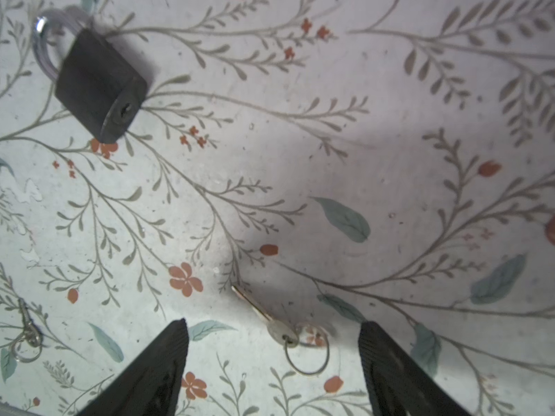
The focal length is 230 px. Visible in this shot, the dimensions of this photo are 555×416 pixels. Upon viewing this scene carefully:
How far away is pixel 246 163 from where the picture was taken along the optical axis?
0.098 meters

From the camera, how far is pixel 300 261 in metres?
0.104

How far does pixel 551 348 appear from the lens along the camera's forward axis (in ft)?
0.300

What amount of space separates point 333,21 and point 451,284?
10.3 centimetres

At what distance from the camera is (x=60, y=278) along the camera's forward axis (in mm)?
137

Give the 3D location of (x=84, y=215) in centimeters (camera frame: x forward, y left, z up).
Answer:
(12.2, 10.2, -0.3)

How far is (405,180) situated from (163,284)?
0.403 ft

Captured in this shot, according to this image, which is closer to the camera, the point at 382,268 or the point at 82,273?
the point at 382,268

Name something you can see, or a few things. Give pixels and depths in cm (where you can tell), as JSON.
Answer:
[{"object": "thin wire ring", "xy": [309, 374]}, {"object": "steel shackle", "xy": [41, 47], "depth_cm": 10.5}]

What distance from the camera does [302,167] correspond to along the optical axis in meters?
0.094

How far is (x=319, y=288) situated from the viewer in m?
0.105

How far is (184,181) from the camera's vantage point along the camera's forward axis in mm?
106

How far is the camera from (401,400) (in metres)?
0.068

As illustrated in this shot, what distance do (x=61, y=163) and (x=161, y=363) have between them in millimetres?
109

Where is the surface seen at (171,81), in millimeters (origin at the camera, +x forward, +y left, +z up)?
(97, 45, 50)

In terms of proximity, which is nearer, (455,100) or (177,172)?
(455,100)

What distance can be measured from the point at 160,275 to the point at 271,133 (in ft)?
0.292

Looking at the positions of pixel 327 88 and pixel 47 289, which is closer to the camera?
pixel 327 88
